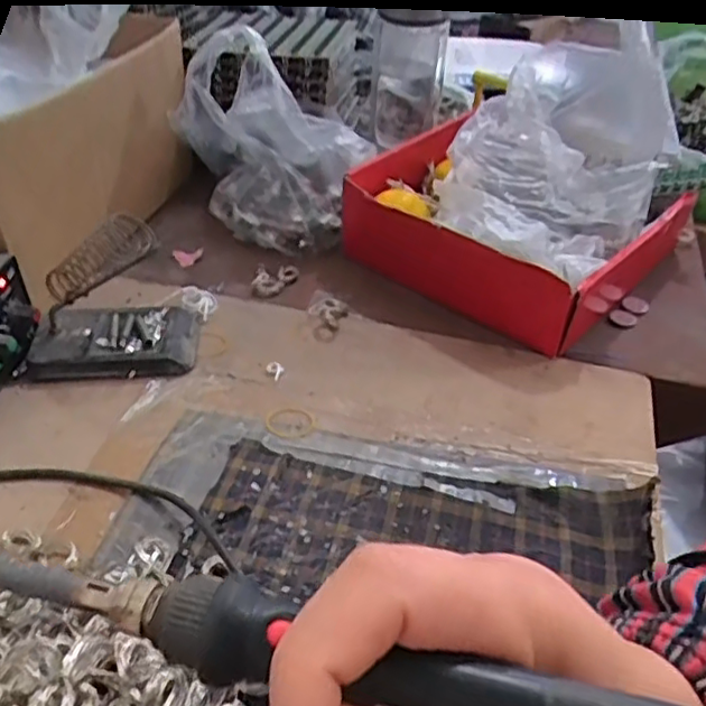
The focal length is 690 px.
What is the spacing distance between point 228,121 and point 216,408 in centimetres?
23.8

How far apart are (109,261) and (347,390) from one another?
178mm

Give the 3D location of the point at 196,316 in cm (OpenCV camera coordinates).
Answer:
(-11.6, -2.7, 51.3)

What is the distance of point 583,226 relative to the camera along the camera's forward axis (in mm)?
496

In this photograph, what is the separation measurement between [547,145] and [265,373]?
11.25 inches

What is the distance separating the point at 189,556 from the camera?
360 mm

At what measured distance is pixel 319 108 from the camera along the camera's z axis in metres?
0.64

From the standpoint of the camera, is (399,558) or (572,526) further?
(572,526)

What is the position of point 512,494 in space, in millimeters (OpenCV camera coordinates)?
(91, 81, 395)

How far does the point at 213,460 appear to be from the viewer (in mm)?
409

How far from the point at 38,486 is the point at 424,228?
304mm

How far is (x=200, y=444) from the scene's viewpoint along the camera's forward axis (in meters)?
0.42

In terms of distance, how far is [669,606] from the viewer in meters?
0.21

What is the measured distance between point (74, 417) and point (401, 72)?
0.43 metres

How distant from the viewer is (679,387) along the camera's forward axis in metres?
0.48

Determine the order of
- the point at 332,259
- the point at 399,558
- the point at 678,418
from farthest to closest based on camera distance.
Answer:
the point at 332,259 > the point at 678,418 > the point at 399,558

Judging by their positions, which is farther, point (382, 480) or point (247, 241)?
point (247, 241)

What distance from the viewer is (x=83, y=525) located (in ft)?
1.23

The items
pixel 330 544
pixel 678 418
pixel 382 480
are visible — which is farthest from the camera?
pixel 678 418

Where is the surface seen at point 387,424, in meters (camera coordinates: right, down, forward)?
(0.022, 0.045, 0.442)

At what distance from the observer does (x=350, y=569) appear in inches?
5.72

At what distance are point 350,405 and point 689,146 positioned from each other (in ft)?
3.00
